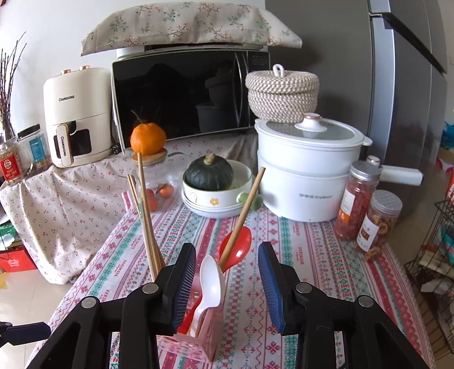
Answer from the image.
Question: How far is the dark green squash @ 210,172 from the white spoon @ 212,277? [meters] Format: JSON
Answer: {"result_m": 0.292}

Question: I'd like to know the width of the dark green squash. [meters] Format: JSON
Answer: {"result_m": 0.104}

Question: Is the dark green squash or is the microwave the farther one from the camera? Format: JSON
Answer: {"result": "microwave"}

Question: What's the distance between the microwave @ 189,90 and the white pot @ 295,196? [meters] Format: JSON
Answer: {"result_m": 0.396}

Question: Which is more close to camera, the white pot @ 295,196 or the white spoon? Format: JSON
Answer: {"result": "white spoon"}

